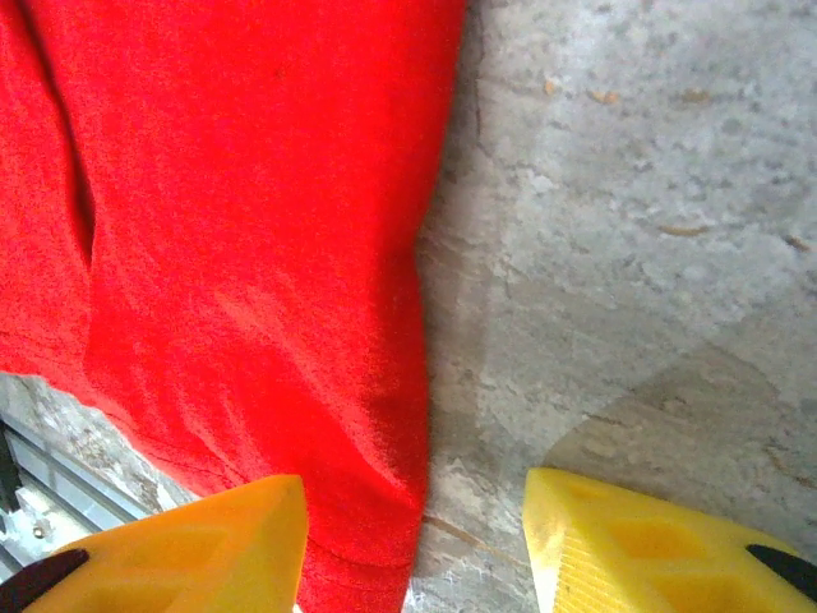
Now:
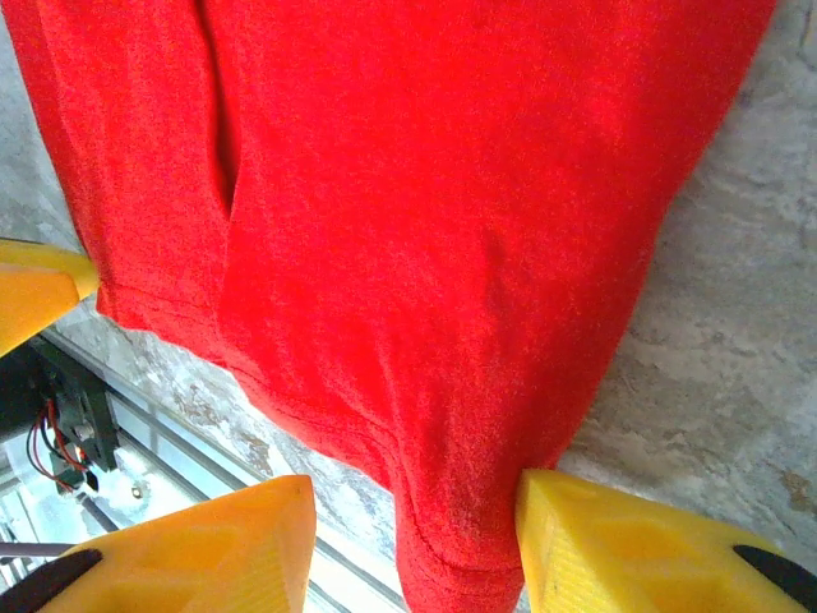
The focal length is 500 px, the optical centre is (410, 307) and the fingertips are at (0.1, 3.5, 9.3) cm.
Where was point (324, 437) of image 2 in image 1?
[193, 478]
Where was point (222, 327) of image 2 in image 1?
[89, 376]
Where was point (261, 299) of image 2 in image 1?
[123, 347]
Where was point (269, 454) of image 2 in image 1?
[158, 493]
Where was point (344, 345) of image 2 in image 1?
[197, 391]
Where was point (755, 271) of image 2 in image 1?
[482, 317]
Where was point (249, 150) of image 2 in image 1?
[100, 208]
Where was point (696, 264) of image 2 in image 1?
[443, 312]
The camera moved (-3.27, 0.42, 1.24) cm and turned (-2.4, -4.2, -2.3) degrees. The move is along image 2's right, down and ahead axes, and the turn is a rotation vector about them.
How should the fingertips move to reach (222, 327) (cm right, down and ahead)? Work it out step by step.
In image 1: (89, 376)
Lens distortion: small
With the camera's turn undone = (89, 376) rotated by (2.4, 4.2, 2.3) degrees = (138, 341)
Parallax in x = 138 - 222 = -84 px
Pixels from centre = 138 - 410 = -272 px
Depth = (focal length * move right - pixels from centre * move ahead) / parallax = (500 * (-3.27) - (-272) * 1.24) / (-84) = (-1635 - (-337.28)) / (-84) = -1297.72 / (-84) = 15.4 cm
Right of the camera = (x - centre x) * depth / focal length = (222 - 410) * 15.4 / 500 = -5.8 cm
Down from the camera = (y - centre y) * depth / focal length = (327 - 307) * 15.4 / 500 = 0.6 cm
From the fingertips = (right, down, depth) - fingertips = (-5.8, 0.6, 15.4) - (0.1, 3.5, 9.3) = (-5.9, -2.9, 6.1) cm
If I closed now, would that point be between the fingertips? no
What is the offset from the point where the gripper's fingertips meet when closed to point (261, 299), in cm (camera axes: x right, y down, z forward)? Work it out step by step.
In image 1: (123, 347)
Lens distortion: small
With the camera's turn undone = (123, 347) rotated by (2.4, 4.2, 2.3) degrees = (169, 314)
Parallax in x = 169 - 261 = -92 px
Pixels from centre = 169 - 410 = -241 px
Depth = (focal length * move right - pixels from centre * move ahead) / parallax = (500 * (-3.27) - (-241) * 1.24) / (-92) = (-1635 - (-298.84)) / (-92) = -1336.16 / (-92) = 14.5 cm
Right of the camera = (x - centre x) * depth / focal length = (261 - 410) * 14.5 / 500 = -4.3 cm
Down from the camera = (y - centre y) * depth / focal length = (299 - 307) * 14.5 / 500 = -0.2 cm
From the fingertips = (right, down, depth) - fingertips = (-4.3, -0.2, 14.5) - (0.1, 3.5, 9.3) = (-4.4, -3.7, 5.2) cm
If I closed now, would that point be between the fingertips? no
